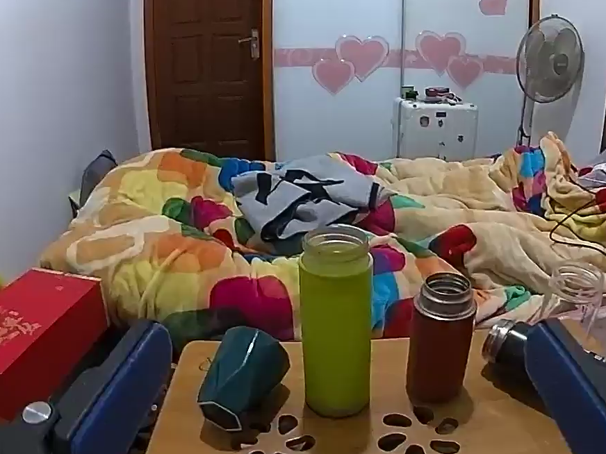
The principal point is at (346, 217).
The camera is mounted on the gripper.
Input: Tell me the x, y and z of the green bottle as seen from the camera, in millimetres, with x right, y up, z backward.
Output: -11, -52, -332
